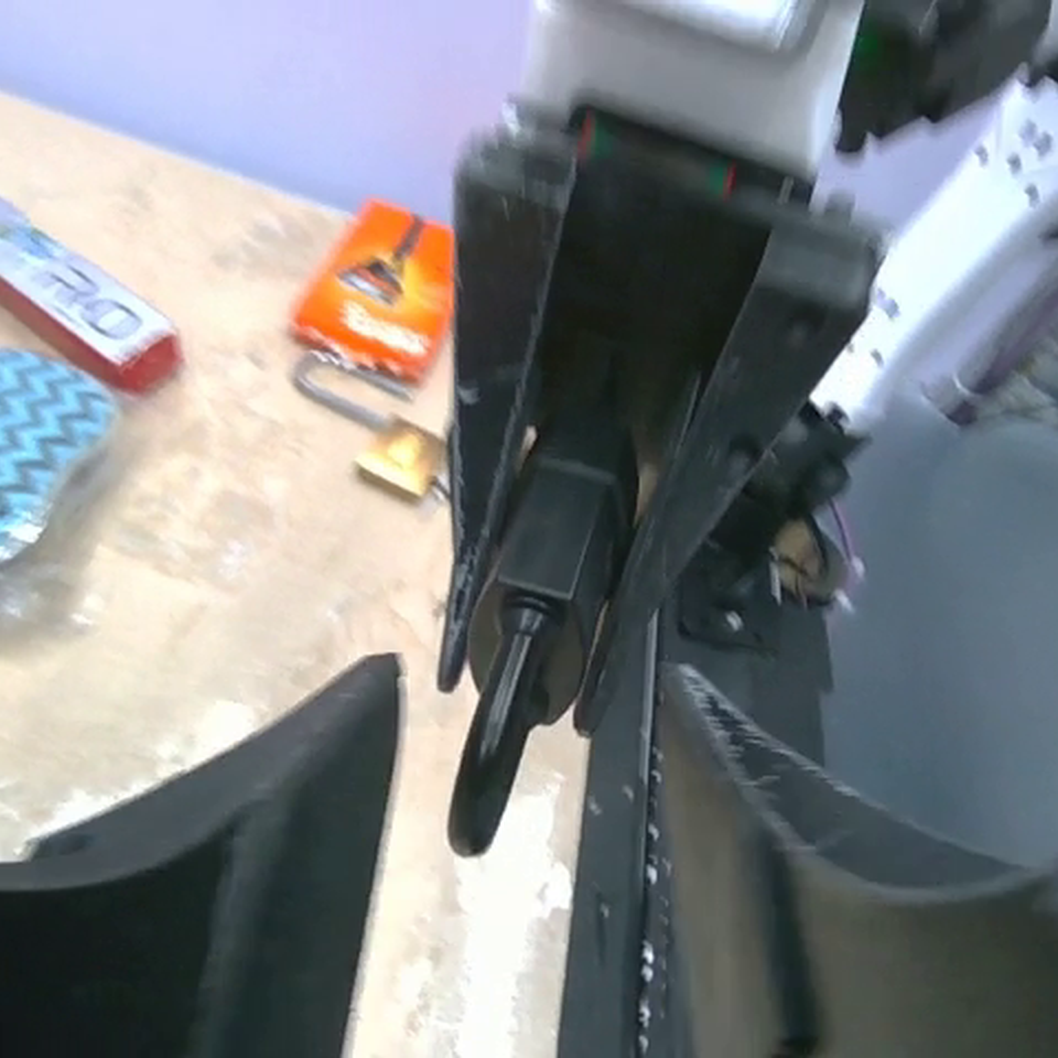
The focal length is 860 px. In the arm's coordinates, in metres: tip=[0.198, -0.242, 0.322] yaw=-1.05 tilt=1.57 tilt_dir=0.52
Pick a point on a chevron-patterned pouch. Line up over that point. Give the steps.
Chevron-patterned pouch: at (9, 428)
Where the gripper would land: (498, 733)
Error right in the image ≈ -0.217 m
Error up in the image ≈ 0.250 m
Image right, in the arm's axes = (cos(yaw), sin(yaw)) = (cos(-1.05), sin(-1.05)) = (0.498, -0.867)
Image up, in the arm's axes = (-sin(yaw), cos(yaw)) = (0.867, 0.498)
Move = error right × image right + error up × image up = -0.217 × (0.498, -0.867) + 0.250 × (0.867, 0.498) = (0.109, 0.313) m
Target = tip + move = (0.198, -0.242) + (0.109, 0.313) = (0.307, 0.071) m
Distance to move = √(0.109² + 0.313²) = 0.331 m
Already lined up (within 0.02 m)? 0.331 ≥ 0.02, so no
